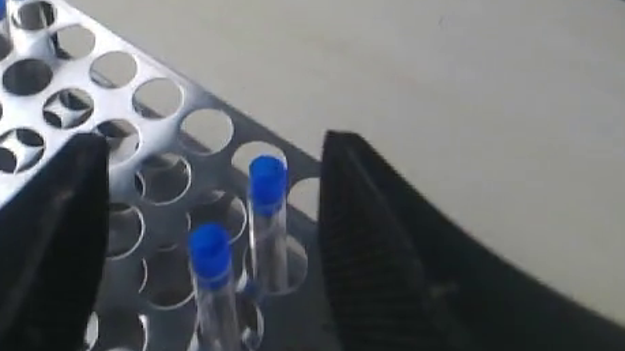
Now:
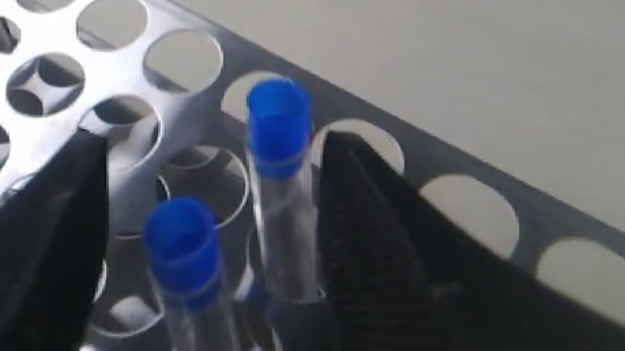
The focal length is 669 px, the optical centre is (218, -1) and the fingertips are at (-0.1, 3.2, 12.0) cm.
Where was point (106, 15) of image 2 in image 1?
[154, 94]
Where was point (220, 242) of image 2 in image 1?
[231, 250]
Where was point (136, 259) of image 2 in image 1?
[170, 263]
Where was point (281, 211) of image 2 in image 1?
[266, 236]
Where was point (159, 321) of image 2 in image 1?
[187, 301]
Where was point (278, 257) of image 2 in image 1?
[262, 266]
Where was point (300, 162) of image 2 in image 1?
[279, 206]
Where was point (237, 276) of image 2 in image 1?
[237, 277]
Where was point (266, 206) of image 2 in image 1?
[257, 232]
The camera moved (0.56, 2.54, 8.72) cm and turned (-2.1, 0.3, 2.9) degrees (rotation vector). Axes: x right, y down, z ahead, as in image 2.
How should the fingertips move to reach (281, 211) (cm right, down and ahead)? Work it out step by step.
Match in image 1: (266, 236)
Lens distortion: small
With the camera's turn undone = (266, 236) rotated by (2.1, -0.3, -2.9) degrees = (273, 206)
Disparity in x = 273 - 281 = -8 px, too small to triangulate
Depth by eye ~ 13.6 cm
Right of the camera = (x - centre x) * depth / focal length = (281 - 218) * 13.6 / 669 = 1.3 cm
Down from the camera = (y - centre y) * depth / focal length = (211 - (-1)) * 13.6 / 669 = 4.3 cm
Offset = (right, down, depth) - fingertips = (1.3, 4.3, 13.6) - (-0.1, 3.2, 12.0) = (1.4, 1.1, 1.6) cm
Is that point where the fingertips would close? maybe
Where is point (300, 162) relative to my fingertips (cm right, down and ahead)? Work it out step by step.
Match in image 1: (279, 206)
Lens distortion: small, but the point shifts too little to triangulate reliably
Depth by eye ~ 12.8 cm
Right of the camera = (x - centre x) * depth / focal length = (300 - 218) * 12.8 / 669 = 1.6 cm
Down from the camera = (y - centre y) * depth / focal length = (162 - (-1)) * 12.8 / 669 = 3.1 cm
Offset = (right, down, depth) - fingertips = (1.6, 3.1, 12.8) - (-0.1, 3.2, 12.0) = (1.7, -0.1, 0.8) cm
Is that point where the fingertips would close? maybe
